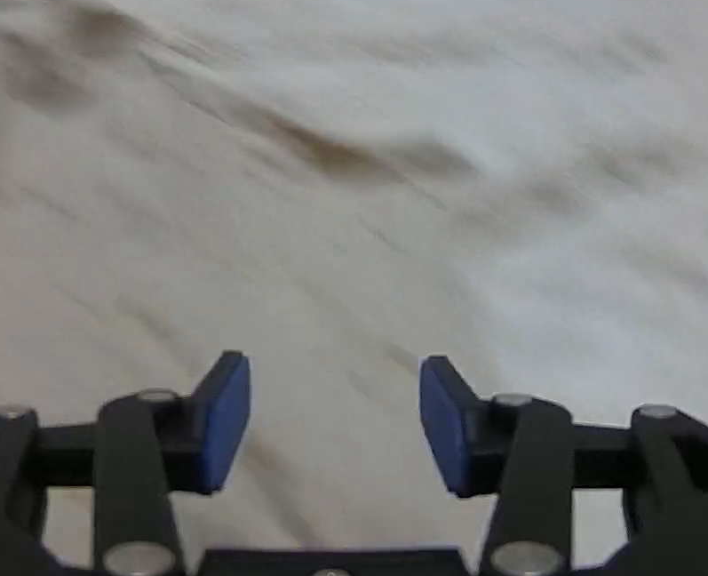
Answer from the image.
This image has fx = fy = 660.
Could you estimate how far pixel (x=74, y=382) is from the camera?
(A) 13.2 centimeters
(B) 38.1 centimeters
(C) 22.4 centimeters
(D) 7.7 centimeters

C

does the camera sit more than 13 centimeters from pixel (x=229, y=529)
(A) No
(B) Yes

B

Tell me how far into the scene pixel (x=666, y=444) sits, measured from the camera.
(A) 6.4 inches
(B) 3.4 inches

B

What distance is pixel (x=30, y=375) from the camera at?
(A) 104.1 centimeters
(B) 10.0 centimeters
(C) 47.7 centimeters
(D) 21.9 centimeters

D

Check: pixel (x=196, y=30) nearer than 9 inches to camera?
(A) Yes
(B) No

B

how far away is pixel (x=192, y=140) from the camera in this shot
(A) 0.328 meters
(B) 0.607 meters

A

